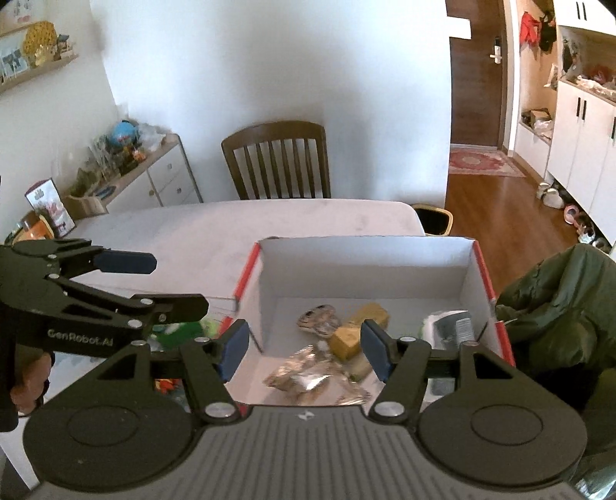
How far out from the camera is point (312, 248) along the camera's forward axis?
1.205 feet

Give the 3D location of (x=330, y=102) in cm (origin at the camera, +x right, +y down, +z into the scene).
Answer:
(10.6, -66.0, 109.8)

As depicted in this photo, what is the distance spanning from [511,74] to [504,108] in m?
0.400

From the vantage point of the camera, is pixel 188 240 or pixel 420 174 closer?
pixel 188 240

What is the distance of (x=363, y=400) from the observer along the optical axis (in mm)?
285

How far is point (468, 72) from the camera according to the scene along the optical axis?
197.9cm

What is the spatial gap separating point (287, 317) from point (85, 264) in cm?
28.5

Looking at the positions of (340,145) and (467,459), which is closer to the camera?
(467,459)

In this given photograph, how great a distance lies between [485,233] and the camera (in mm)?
1563

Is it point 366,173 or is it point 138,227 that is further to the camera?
point 366,173

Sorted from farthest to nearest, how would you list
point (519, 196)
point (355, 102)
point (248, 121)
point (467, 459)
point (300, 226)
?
point (519, 196)
point (248, 121)
point (355, 102)
point (300, 226)
point (467, 459)

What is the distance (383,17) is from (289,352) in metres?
1.189

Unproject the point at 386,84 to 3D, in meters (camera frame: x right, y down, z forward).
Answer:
(0.336, -0.713, 1.001)

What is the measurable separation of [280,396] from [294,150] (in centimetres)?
106.0

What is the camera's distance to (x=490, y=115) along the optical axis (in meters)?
2.196

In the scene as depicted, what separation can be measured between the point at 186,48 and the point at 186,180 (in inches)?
27.20

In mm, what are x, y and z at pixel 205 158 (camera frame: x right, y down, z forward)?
(-510, -510, 1360)

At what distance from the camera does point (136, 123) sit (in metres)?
1.239

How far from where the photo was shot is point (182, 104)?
1.163m

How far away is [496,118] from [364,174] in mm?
2146

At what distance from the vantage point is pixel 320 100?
110.0 cm

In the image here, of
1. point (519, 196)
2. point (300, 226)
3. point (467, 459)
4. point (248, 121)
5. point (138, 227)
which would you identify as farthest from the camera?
point (519, 196)

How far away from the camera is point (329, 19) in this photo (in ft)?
2.760
